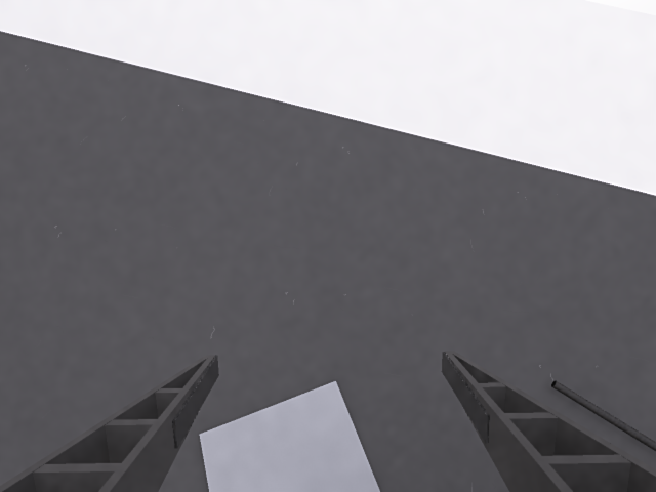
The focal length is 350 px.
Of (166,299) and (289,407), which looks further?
(166,299)

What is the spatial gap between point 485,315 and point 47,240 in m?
0.34

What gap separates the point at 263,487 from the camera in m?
0.19

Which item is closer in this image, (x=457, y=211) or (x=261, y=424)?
(x=261, y=424)

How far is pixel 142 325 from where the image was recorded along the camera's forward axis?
0.785ft

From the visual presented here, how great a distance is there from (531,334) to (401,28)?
2.75 m

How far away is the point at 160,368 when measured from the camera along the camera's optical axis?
0.22 meters

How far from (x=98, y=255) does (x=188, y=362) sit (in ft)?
0.38

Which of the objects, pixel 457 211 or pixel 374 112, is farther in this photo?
pixel 374 112

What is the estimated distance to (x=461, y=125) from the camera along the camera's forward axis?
1.79 m

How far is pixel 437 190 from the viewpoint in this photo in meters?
0.36

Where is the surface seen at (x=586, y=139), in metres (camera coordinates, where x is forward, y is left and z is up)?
(1.847, -1.361, 0.558)

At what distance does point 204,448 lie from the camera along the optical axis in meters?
0.20

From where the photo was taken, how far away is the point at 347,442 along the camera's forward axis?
0.21m

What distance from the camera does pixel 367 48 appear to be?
221.4 centimetres

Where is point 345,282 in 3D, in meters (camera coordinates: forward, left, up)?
(0.279, -0.014, -0.029)

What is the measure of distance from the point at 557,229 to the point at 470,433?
0.744 ft
